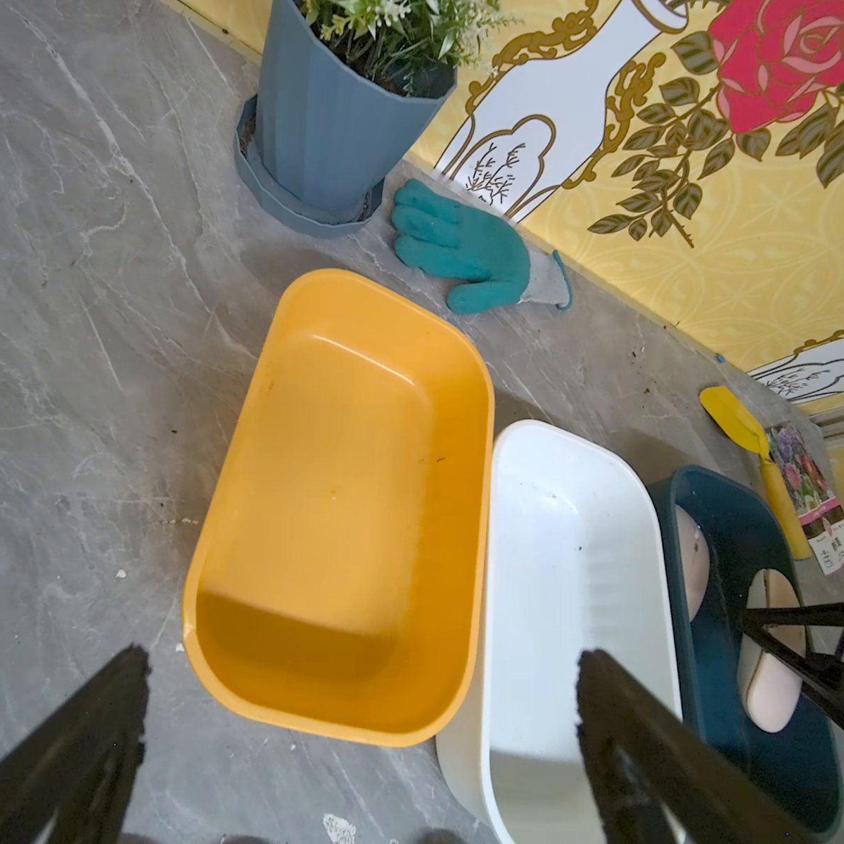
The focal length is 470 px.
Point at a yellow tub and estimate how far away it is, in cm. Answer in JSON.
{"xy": [335, 575], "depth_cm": 30.7}
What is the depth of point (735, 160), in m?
0.459
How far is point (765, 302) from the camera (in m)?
0.583
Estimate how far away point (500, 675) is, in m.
0.336
